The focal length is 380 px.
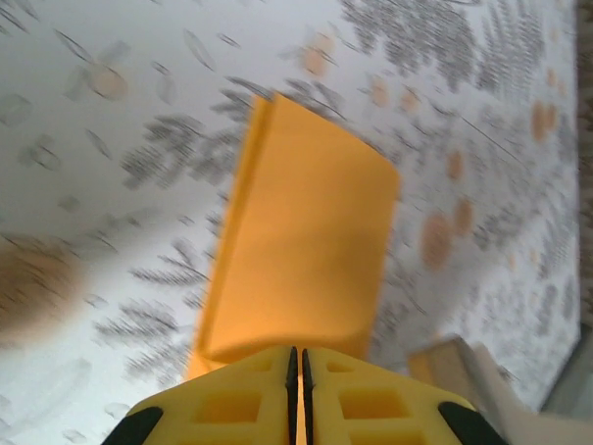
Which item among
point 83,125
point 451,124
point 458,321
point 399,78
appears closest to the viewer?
point 83,125

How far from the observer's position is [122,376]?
0.12 m

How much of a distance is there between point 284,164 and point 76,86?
0.08 meters

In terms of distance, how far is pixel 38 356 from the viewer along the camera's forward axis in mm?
105

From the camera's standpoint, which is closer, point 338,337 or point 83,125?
point 83,125

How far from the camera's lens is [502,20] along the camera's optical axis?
0.30 meters

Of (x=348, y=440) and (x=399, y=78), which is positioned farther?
(x=399, y=78)

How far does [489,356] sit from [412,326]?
10.7 centimetres

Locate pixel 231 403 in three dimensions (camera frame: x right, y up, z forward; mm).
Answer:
(-12, -34, 71)

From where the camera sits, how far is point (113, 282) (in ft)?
0.39

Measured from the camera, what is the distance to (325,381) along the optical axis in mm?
71

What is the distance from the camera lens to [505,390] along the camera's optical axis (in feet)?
0.38

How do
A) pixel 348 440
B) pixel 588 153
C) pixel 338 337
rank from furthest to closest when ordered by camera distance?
pixel 588 153
pixel 338 337
pixel 348 440

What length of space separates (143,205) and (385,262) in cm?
13.6

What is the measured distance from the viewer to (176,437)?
0.182 ft

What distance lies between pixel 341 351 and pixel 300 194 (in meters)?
0.08

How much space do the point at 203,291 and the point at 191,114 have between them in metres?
0.06

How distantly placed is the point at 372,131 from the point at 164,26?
11.3 centimetres

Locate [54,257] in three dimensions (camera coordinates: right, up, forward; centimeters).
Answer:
(-6.8, -1.0, 10.6)

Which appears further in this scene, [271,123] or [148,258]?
[271,123]

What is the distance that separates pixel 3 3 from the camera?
3.79 inches

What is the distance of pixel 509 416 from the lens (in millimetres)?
110

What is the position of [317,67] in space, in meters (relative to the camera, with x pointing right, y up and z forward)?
(0.009, 0.069, 0.170)
